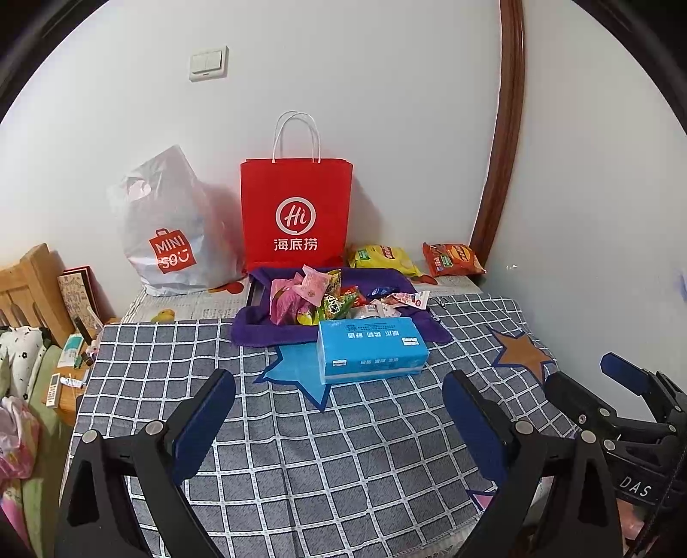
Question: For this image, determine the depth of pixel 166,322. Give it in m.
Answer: 0.421 meters

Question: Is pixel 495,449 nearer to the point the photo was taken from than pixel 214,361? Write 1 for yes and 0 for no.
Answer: 1

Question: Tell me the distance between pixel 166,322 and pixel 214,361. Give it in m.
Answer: 0.144 meters

